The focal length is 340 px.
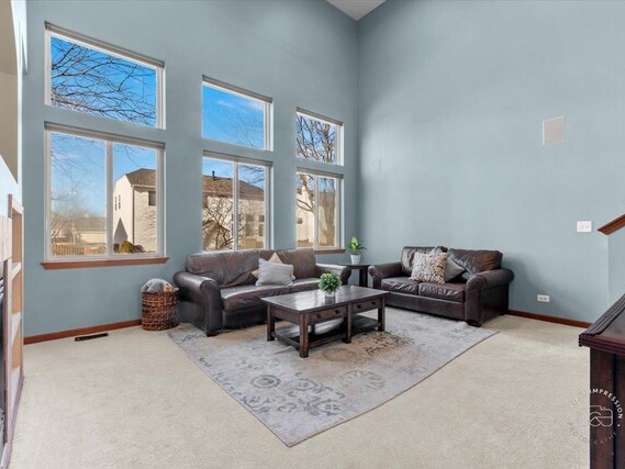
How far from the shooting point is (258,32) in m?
5.39

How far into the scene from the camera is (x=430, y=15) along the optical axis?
18.8 feet

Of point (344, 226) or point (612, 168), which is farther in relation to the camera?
point (344, 226)

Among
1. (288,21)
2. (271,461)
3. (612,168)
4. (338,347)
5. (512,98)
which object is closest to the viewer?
(271,461)

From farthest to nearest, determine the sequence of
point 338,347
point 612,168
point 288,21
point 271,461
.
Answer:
point 288,21 → point 612,168 → point 338,347 → point 271,461

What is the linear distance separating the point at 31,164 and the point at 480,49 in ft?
19.9

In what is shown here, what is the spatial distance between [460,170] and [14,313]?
5543 mm

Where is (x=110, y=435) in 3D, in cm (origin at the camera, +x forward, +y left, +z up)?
(192, 116, -115)

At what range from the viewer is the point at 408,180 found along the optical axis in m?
6.00

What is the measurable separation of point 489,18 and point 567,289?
3.99 m

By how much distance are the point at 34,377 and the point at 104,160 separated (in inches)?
98.3

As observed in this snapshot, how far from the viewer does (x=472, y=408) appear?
221 cm

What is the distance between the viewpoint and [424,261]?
4.93 metres

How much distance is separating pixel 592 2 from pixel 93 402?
6.55 metres

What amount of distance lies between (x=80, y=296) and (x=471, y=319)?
14.9 feet

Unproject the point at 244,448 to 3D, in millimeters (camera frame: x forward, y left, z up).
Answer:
(1805, 365, -1147)

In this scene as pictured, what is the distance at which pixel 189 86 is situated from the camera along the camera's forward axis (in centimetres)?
460

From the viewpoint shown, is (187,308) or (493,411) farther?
(187,308)

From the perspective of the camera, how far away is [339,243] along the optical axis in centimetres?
680

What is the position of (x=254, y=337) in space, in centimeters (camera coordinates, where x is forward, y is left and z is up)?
(362, 63, -111)

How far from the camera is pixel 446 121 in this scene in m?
5.50

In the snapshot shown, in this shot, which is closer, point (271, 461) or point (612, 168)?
point (271, 461)

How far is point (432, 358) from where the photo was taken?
9.97 ft
